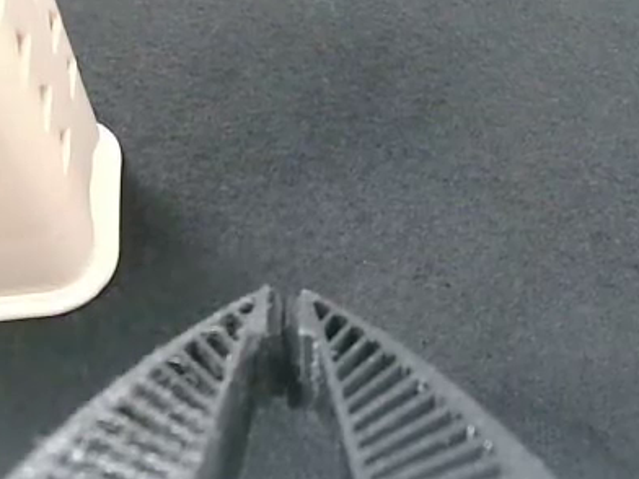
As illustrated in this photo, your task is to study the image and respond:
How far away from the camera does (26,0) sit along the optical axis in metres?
0.153

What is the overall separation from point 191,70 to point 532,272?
0.446 feet

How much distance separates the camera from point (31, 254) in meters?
0.185

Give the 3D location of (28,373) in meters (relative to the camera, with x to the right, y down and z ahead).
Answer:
(-0.077, 0.035, 0.201)

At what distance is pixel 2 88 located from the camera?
141mm

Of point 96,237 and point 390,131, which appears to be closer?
point 96,237

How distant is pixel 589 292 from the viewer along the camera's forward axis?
0.209m

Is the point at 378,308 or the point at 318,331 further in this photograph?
the point at 378,308

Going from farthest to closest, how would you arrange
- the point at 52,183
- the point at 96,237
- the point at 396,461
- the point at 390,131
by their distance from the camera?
1. the point at 390,131
2. the point at 96,237
3. the point at 52,183
4. the point at 396,461

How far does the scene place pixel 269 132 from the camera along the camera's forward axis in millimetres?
244

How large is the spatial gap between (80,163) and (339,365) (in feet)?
0.378

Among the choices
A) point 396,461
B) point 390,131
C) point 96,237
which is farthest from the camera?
point 390,131

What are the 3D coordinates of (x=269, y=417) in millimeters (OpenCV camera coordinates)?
(-12, 45, 191)

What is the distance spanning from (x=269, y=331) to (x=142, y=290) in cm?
9.4

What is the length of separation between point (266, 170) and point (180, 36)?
7.3 cm

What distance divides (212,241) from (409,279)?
0.059 meters

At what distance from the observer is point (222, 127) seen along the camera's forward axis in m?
0.246

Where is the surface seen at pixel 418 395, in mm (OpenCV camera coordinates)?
(14, 22, 105)

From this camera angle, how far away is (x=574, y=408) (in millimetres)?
191

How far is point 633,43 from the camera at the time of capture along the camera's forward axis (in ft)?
0.861

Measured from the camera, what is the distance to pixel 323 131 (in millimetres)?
243

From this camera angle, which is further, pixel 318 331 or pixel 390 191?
pixel 390 191

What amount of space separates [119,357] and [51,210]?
0.048 m
